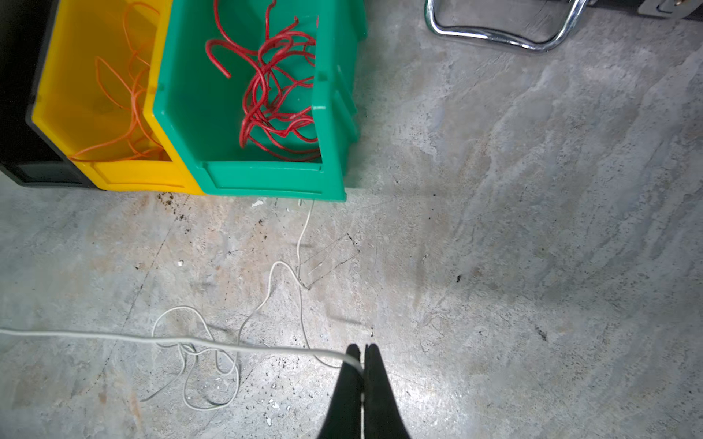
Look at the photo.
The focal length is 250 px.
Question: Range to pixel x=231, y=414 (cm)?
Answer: Around 20.7 centimeters.

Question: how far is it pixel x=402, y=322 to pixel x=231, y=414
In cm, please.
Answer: Around 16.4 centimeters.

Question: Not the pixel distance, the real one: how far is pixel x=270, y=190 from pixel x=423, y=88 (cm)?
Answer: Around 14.4 centimeters.

